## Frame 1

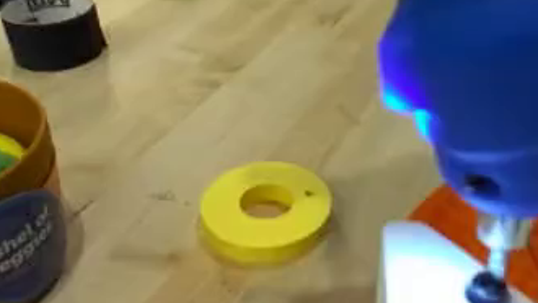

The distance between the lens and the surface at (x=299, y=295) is 361 mm.
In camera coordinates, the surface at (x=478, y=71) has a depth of 104 mm.
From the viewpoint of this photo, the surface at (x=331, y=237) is 400 mm away.
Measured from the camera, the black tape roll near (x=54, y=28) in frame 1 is 586 mm away.
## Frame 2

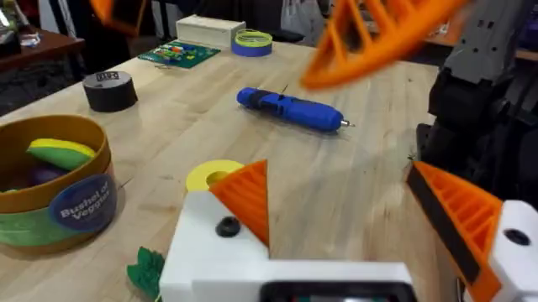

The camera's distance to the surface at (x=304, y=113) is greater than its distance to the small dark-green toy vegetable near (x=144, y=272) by 246 mm.
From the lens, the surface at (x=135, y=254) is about 326 mm away.
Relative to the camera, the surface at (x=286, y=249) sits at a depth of 339 mm.
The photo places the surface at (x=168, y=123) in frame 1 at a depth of 525 mm.
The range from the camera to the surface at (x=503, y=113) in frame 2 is 398 mm.
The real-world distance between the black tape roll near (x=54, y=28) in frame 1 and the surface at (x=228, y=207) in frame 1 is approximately 290 mm.
